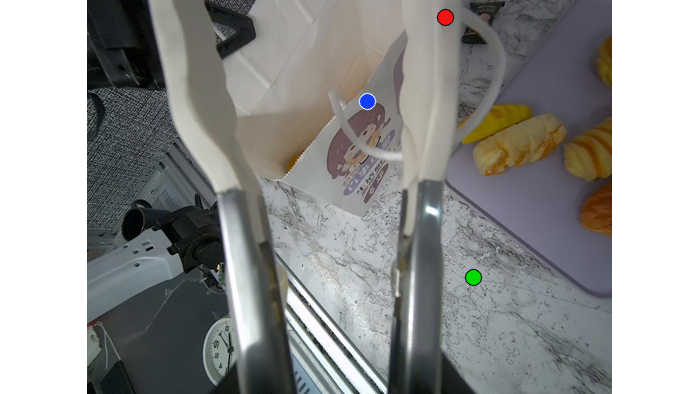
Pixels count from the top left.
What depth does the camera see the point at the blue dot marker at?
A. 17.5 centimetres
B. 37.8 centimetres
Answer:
A. 17.5 centimetres
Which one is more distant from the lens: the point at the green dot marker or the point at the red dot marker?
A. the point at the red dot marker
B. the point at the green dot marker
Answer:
B. the point at the green dot marker
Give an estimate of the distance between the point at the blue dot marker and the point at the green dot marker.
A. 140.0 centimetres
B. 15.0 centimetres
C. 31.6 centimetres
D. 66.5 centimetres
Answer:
C. 31.6 centimetres
